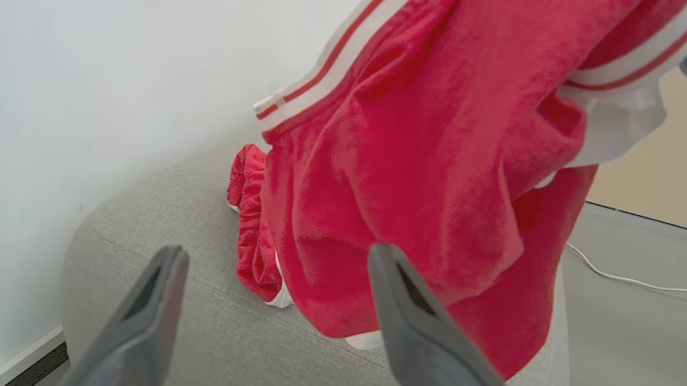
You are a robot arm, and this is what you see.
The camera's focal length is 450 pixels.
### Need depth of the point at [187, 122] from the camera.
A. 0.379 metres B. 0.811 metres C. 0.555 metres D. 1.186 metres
B.

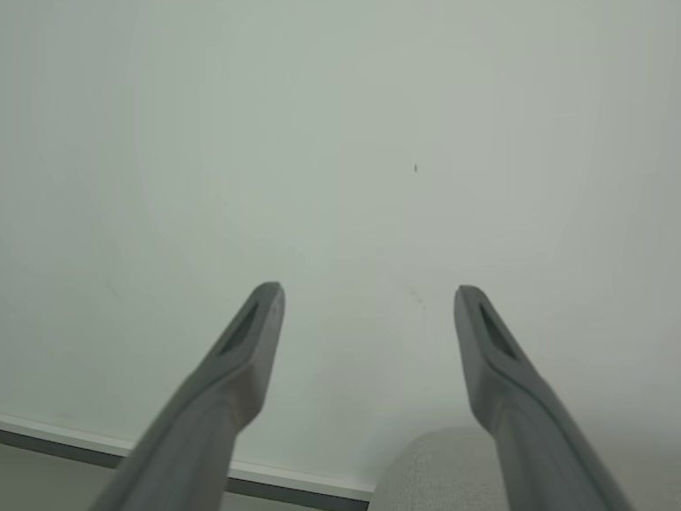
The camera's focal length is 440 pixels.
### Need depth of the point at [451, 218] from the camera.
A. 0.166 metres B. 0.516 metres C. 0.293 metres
B.

